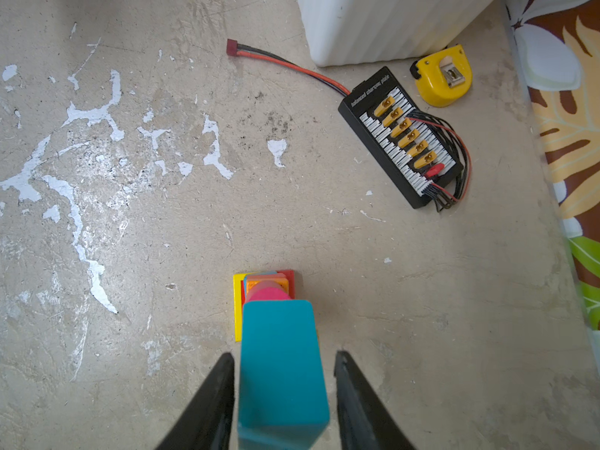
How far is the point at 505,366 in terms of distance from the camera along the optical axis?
297 mm

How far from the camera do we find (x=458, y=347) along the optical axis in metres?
0.289

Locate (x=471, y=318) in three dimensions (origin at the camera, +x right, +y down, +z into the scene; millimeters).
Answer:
(189, 98, 295)

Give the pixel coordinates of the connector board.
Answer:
[402, 136]

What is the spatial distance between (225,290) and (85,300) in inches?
5.11

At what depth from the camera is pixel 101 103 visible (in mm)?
244

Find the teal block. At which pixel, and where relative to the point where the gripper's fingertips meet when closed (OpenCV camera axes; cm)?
(280, 371), offset (0.0, -0.1, -0.5)

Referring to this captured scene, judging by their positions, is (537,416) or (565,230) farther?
(565,230)

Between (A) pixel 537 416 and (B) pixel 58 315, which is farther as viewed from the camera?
(A) pixel 537 416

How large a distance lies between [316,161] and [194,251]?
6.17 inches

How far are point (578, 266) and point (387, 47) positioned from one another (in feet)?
1.160

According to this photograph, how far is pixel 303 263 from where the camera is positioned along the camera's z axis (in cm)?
26.6

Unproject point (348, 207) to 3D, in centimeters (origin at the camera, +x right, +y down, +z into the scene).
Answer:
(5.3, -1.7, 28.1)

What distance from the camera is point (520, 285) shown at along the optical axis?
31.2 centimetres

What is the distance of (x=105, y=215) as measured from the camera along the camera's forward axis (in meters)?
0.235

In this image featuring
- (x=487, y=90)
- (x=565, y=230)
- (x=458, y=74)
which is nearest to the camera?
(x=458, y=74)

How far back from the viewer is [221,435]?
82 millimetres

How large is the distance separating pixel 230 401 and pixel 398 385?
243 millimetres

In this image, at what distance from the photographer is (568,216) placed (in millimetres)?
352
